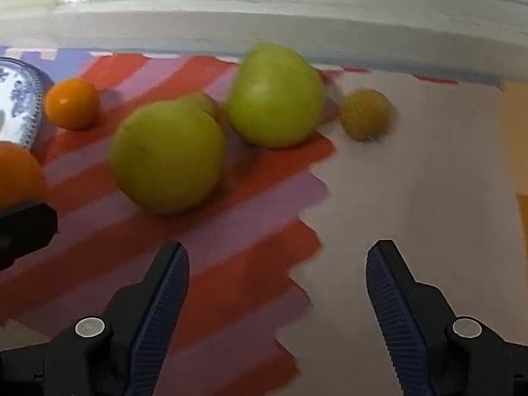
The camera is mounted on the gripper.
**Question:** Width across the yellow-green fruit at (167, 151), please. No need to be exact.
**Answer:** About 5 cm

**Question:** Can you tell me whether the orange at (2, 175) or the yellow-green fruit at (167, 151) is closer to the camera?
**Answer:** The orange

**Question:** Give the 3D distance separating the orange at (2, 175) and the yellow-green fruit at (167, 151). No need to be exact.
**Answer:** About 7 cm

